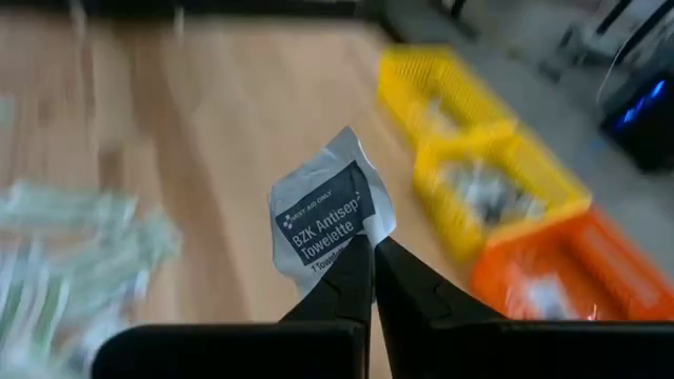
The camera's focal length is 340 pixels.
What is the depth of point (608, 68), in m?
3.067
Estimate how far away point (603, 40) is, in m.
3.106
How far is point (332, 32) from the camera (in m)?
0.542
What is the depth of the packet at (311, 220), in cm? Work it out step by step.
Real size ~ 4.3 cm
Edge pixels: (273, 247), (377, 176)
Size in the image = sqrt((377 - 273)**2 + (247 - 176)**2) = 126 px
Distance = focal length * real size / size in the image = 340 * 4.3 / 126 = 11.6 cm
